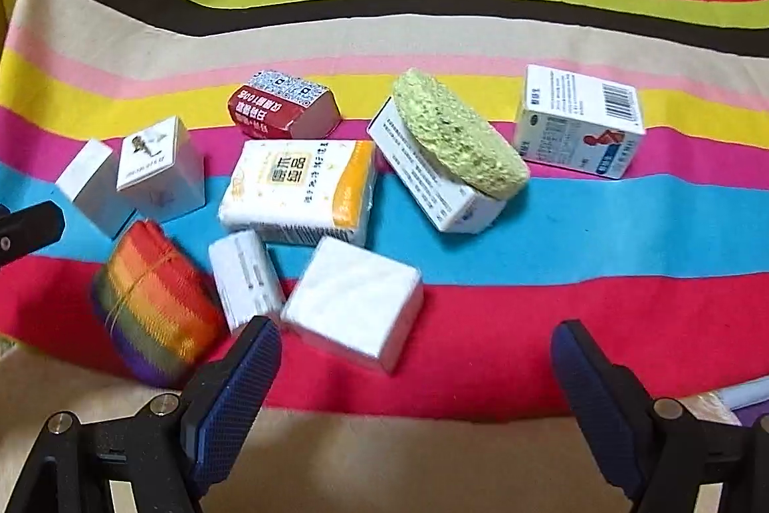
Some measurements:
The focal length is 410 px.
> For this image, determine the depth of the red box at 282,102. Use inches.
8.6 in
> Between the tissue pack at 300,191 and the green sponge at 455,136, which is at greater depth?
the tissue pack
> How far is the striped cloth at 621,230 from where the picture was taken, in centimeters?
19.8 cm
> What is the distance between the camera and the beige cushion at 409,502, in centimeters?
13.5 cm
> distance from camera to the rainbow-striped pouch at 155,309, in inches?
6.0 in
